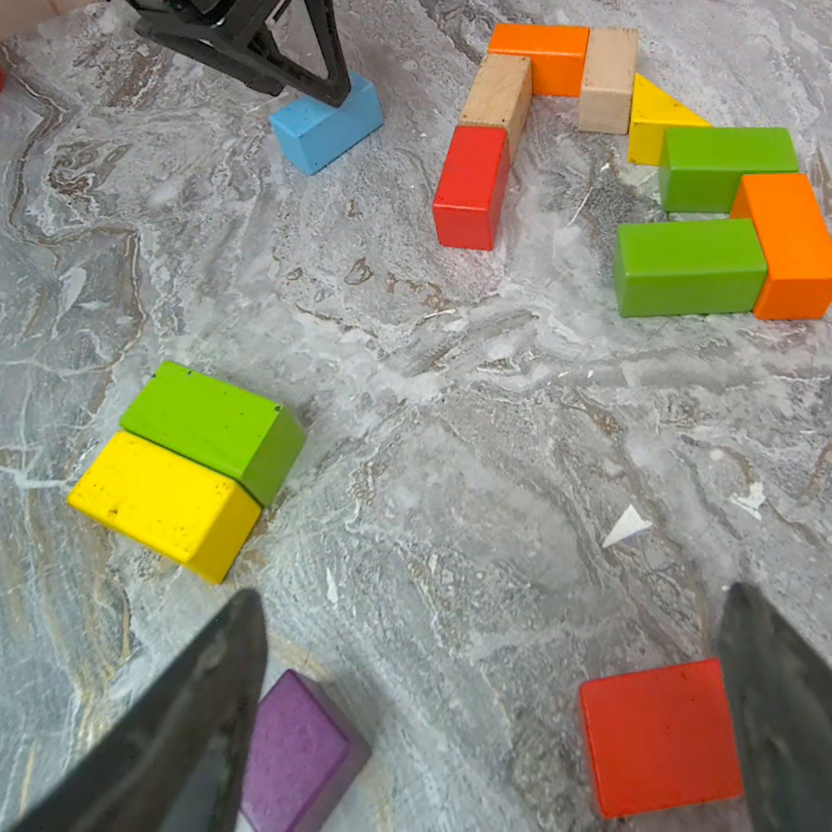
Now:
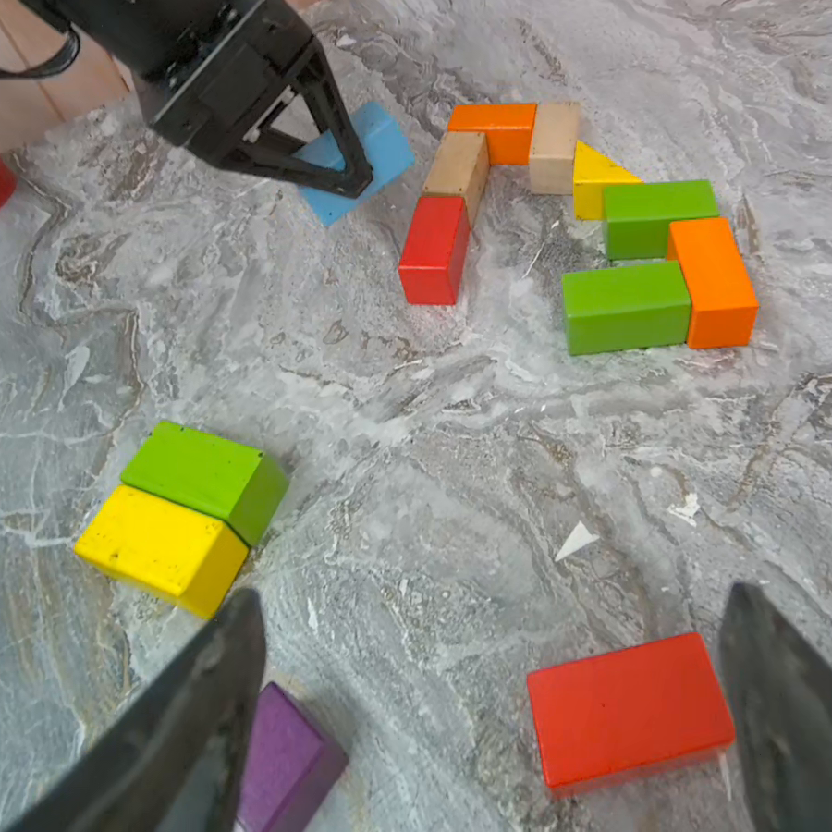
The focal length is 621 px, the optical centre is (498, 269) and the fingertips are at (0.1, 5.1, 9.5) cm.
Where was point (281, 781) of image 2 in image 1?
[300, 785]
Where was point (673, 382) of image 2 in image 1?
[737, 355]
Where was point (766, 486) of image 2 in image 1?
out of view
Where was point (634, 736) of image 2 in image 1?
[699, 764]
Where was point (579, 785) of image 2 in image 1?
[635, 814]
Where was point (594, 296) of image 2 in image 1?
[658, 254]
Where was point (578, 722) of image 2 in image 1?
[636, 743]
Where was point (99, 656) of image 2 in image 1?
[96, 615]
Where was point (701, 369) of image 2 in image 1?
[768, 342]
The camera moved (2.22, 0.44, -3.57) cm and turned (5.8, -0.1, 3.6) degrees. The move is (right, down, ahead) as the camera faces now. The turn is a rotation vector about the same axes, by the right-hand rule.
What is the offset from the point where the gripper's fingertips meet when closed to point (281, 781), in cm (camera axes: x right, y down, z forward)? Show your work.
In image 1: (300, 785)
Lens distortion: small
Without the rotation = (300, 785) rotated by (-5.8, 0.1, -3.6) degrees = (320, 914)
Shift in y = 914 - 781 = 133 px
Pixels from centre = 914 - 269 = 645 px
Depth = (focal length * move down - pixels from centre * move ahead) / shift = (621 * 0.44 - 645 * (-3.57)) / 133 = (273.24 - (-2302.65)) / 133 = 2575.89 / 133 = 19.4 cm
Right of the camera ~ -6.7 cm
Down from the camera ~ 15.0 cm
Offset = (right, down, depth) - fingertips = (-6.7, 15.0, 19.4) - (0.1, 5.1, 9.5) = (-6.8, 9.9, 9.9) cm
Between the fingers? no
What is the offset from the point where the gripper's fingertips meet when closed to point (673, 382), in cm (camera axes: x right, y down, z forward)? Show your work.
In image 1: (737, 355)
Lens distortion: small
Without the rotation = (737, 355) rotated by (-5.8, 0.1, -3.6) degrees = (750, 405)
Shift in x = 750 - 673 = 77 px
Pixels from centre = 750 - 498 = 252 px
Depth = (focal length * move right - pixels from centre * move ahead) / shift = (621 * 2.22 - 252 * (-3.57)) / 77 = (1378.62 - (-899.64)) / 77 = 2278.26 / 77 = 29.6 cm
Right of the camera ~ 8.4 cm
Down from the camera ~ 5.0 cm
Offset = (right, down, depth) - fingertips = (8.4, 5.0, 29.6) - (0.1, 5.1, 9.5) = (8.3, -0.1, 20.1) cm
Between the fingers? no
